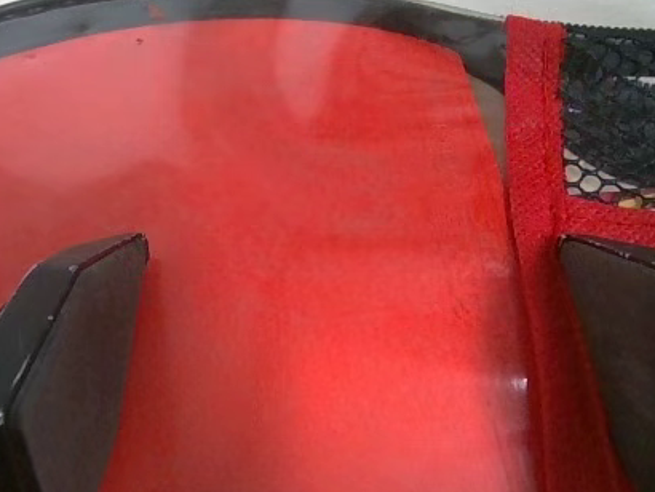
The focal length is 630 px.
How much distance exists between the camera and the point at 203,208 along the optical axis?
0.12 m

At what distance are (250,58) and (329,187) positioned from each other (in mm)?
40

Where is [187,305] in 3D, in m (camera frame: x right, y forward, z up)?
(-0.023, 0.106, -0.010)

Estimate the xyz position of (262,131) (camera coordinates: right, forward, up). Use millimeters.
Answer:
(-13, 127, 23)

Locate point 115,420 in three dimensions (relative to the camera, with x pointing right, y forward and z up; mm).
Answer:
(-28, 84, -23)

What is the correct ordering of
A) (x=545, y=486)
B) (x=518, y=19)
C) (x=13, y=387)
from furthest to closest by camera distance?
(x=518, y=19)
(x=545, y=486)
(x=13, y=387)

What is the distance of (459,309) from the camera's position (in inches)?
4.11

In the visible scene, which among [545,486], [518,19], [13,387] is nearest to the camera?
[13,387]

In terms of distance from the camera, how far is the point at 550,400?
0.09 meters

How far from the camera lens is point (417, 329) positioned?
103 mm

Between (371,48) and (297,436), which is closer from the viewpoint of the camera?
(297,436)

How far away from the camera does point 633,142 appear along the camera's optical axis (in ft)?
0.38

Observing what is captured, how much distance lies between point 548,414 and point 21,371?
69 millimetres

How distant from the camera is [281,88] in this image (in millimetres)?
133

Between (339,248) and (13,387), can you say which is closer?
(13,387)

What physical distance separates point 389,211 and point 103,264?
0.170 feet

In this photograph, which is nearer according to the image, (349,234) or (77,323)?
(77,323)

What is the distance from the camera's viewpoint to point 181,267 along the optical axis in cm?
11.0

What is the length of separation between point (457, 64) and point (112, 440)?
0.316 feet

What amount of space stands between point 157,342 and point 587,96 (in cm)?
9.1

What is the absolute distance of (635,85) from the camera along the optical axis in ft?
0.40

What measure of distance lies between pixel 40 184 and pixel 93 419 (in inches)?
2.36

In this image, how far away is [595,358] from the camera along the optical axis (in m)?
0.09
